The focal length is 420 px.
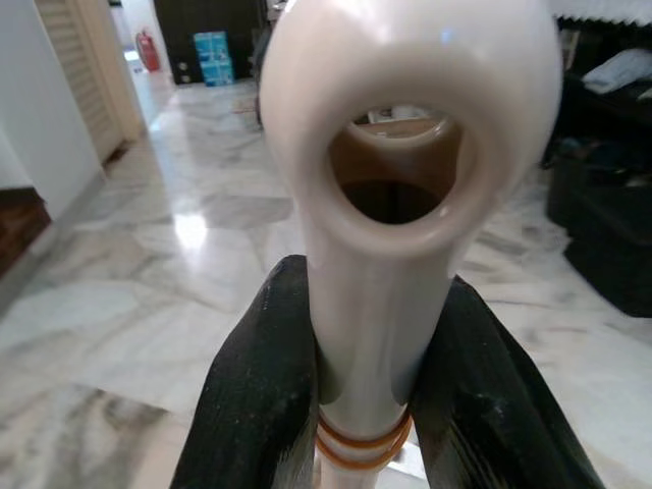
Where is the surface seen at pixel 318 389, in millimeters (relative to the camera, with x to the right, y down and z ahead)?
(-2, 23, 66)

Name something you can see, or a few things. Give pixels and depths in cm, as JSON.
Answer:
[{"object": "cream broom handle", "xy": [383, 305], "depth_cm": 5.9}]

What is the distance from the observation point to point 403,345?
0.066 metres

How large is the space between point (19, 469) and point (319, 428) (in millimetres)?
1105

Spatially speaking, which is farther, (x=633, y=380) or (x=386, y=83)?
(x=633, y=380)

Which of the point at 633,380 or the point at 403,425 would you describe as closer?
the point at 403,425

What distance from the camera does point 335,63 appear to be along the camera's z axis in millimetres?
51

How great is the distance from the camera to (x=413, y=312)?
0.198 feet

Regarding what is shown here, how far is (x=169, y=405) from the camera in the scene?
96.4 cm

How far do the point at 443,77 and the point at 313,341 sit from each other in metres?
0.043

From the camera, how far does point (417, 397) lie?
0.077 m

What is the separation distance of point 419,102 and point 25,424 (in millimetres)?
1222

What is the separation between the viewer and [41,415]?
3.166 feet

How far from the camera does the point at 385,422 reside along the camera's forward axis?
0.281 feet

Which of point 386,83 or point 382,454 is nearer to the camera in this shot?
point 386,83

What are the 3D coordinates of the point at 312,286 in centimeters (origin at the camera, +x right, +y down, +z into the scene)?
(-0.3, 0.7, 6.5)

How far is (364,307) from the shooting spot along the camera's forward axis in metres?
0.060
